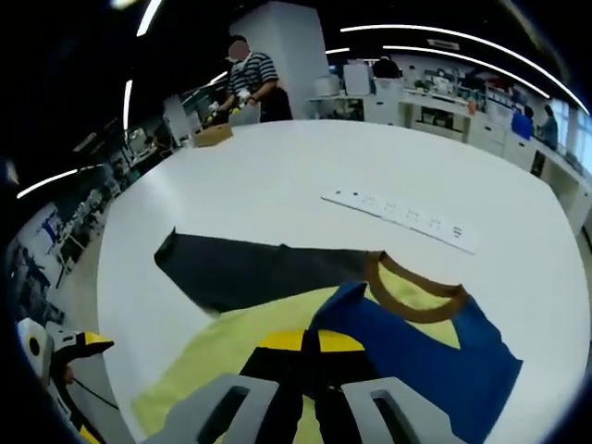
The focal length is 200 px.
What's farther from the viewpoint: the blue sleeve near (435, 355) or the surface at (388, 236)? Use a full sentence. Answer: Out of the blue sleeve near (435, 355) and the surface at (388, 236), the one further from the camera is the surface at (388, 236).
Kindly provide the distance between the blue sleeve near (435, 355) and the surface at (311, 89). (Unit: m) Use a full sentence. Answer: The direct distance between the blue sleeve near (435, 355) and the surface at (311, 89) works out to 2.975 m.
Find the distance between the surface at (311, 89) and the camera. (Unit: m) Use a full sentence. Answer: The photo places the surface at (311, 89) at a depth of 2.169 m.
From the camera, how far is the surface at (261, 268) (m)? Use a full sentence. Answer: Seen from the camera, the surface at (261, 268) lies at a depth of 0.268 m.
